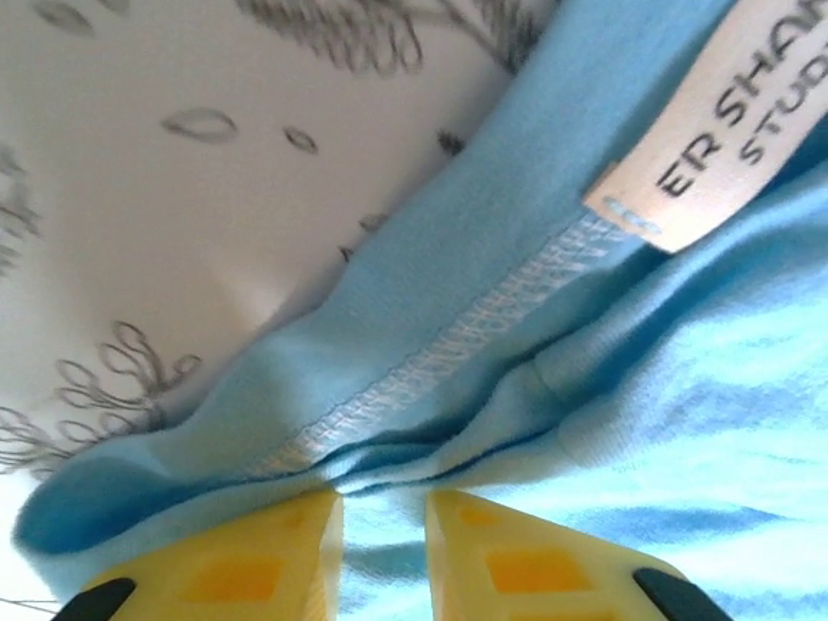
**Question:** gripper to the white label located at (720, 107) move?? left right up down fwd back
Use millimetres. Answer in JSON. Use signs: + is right and up and forward.
**Answer:** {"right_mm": 34, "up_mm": 66, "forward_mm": -9}

**Question:** What tool-frame translation puts the tip on the blue shirt located at (684, 380)? Use millimetres. Answer in JSON. Count right and up and forward as positive.
**Answer:** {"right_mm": 40, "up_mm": 30, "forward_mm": -6}

